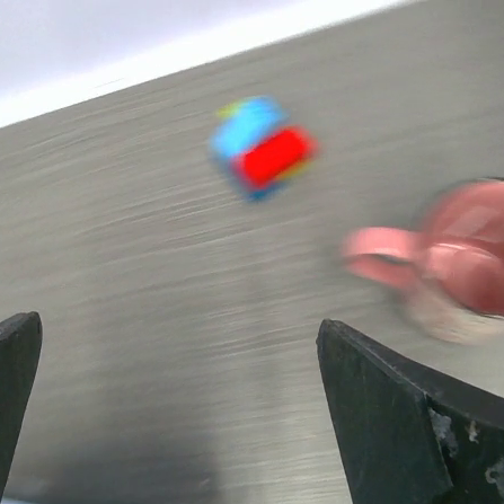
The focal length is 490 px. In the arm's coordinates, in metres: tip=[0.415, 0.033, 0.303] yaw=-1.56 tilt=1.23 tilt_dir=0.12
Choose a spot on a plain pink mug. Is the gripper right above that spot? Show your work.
Plain pink mug: at (493, 262)
Going straight down, the gripper lands at: (288, 399)
Offset right in the image: about 0.139 m
Offset up in the image: about 0.068 m
Image right, in the arm's axes = (cos(yaw), sin(yaw)) = (cos(-1.56), sin(-1.56)) = (0.011, -1.000)
Image up, in the arm's axes = (-sin(yaw), cos(yaw)) = (1.000, 0.011)
Move = offset right * image right + offset up * image up = 0.139 * (0.011, -1.000) + 0.068 * (1.000, 0.011) = (0.070, -0.138) m
Target = tip + move = (0.415, 0.033) + (0.070, -0.138) = (0.485, -0.105) m
Length of the move = sqrt(0.070^2 + (-0.138)^2) = 0.155 m
Lined up (within 0.02 m)? 0.155 >= 0.02, so no
